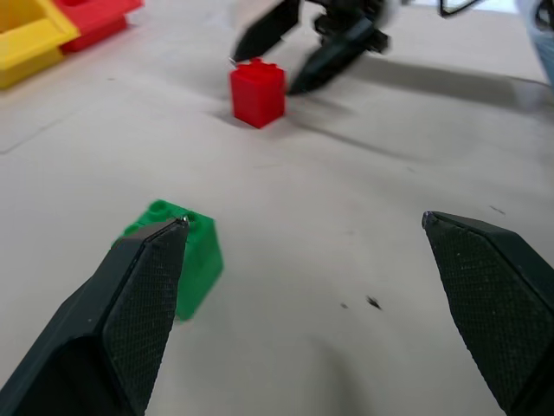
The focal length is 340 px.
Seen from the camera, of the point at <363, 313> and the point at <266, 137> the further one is the point at <266, 137>.
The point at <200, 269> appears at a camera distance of 151 mm.
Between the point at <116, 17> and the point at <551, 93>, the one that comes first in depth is the point at <551, 93>.
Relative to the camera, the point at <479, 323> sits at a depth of 75 mm.
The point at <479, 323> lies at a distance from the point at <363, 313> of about 83 mm.
